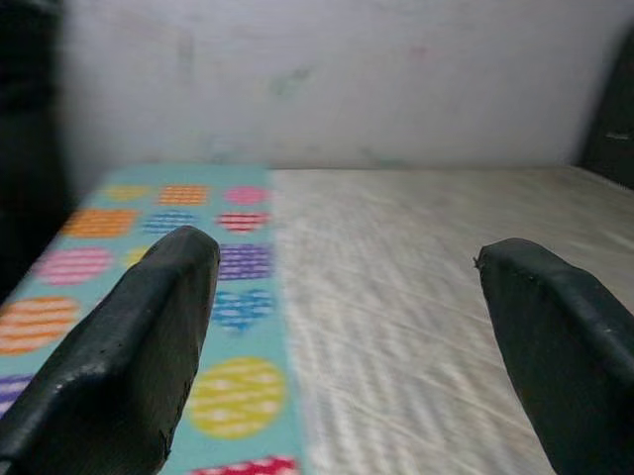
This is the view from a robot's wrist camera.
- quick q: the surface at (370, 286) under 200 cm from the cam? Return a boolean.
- true
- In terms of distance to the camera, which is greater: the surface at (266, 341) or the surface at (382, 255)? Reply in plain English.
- The surface at (382, 255) is deeper.
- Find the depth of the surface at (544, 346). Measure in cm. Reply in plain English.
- Roughly 7.5 cm.
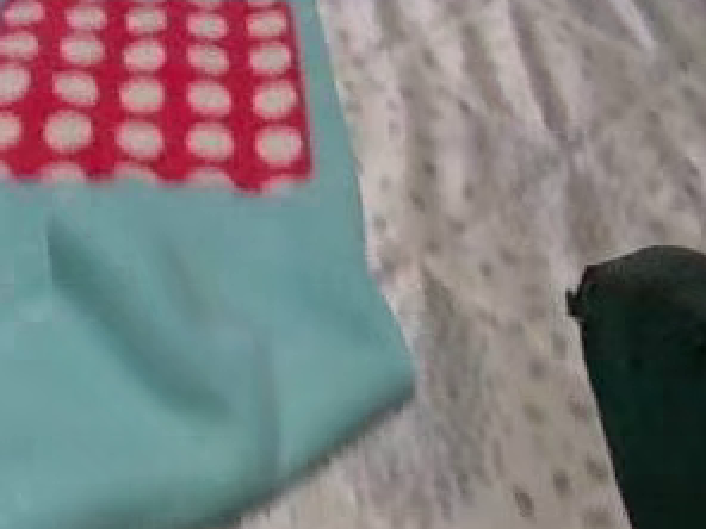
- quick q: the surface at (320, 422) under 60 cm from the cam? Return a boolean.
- true
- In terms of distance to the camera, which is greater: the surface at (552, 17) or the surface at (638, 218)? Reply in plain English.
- The surface at (552, 17) is deeper.
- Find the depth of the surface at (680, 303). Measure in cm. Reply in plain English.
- Roughly 9.0 cm.
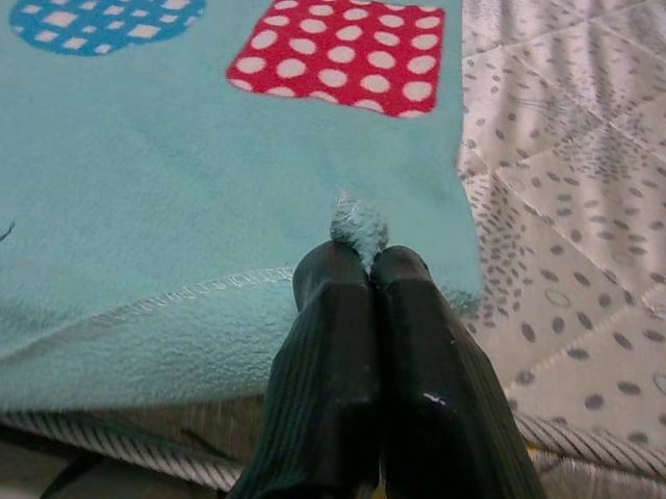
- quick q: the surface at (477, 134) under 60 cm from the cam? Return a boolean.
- true
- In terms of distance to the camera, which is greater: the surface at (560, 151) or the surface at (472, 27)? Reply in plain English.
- The surface at (472, 27) is deeper.
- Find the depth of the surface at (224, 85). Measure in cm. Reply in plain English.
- Roughly 26.1 cm.
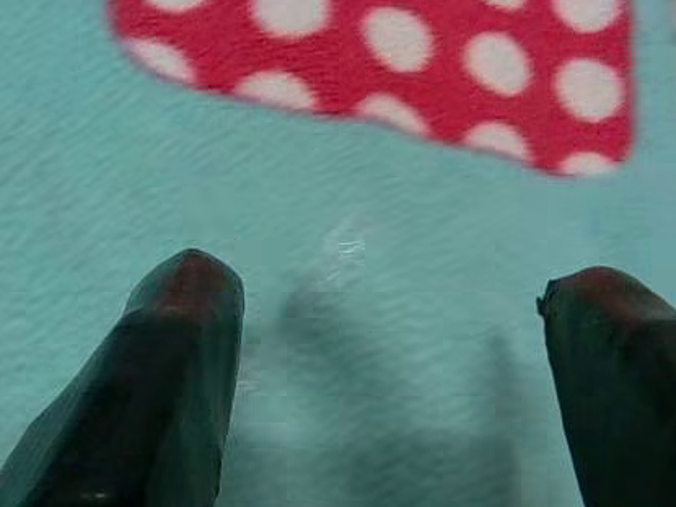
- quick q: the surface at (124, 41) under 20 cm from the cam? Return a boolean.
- true
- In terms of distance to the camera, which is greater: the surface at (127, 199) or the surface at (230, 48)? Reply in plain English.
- The surface at (230, 48) is deeper.
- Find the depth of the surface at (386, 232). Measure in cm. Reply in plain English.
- Roughly 14.1 cm.
